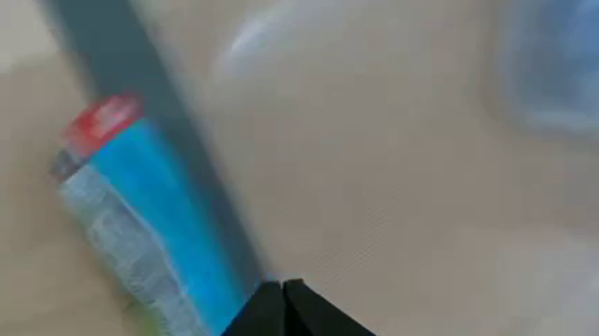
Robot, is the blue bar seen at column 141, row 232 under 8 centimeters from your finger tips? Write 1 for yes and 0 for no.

1

